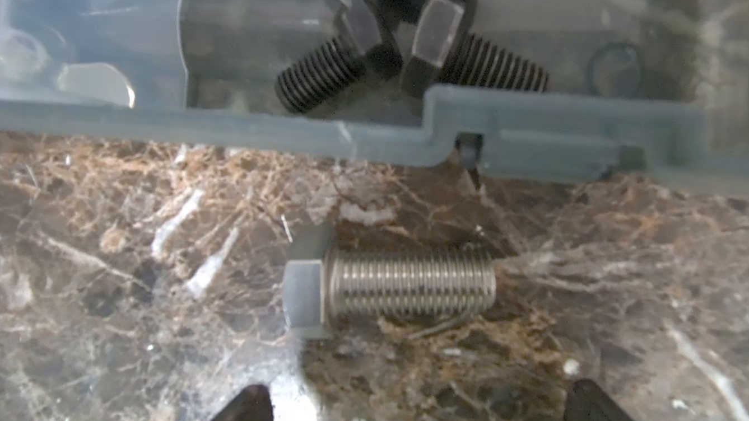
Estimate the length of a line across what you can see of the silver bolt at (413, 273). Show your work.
True span ≈ 4.9 cm
Edge pixels: (283, 285), (493, 266)
Apparent span = √((493 − 283)² + (285 − 266)²) = 211 px
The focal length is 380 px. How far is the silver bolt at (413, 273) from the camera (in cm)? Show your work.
Depth = focal length × true span ÷ apparent span = 380 × 4.9 ÷ 211 = 8.8 cm
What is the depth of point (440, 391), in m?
0.11
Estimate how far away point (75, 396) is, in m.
0.12
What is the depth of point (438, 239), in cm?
10.6
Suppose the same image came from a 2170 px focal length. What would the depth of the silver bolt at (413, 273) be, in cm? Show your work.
Depth = focal length × true span ÷ apparent span = 2170 × 4.9 ÷ 211 = 50.4 cm
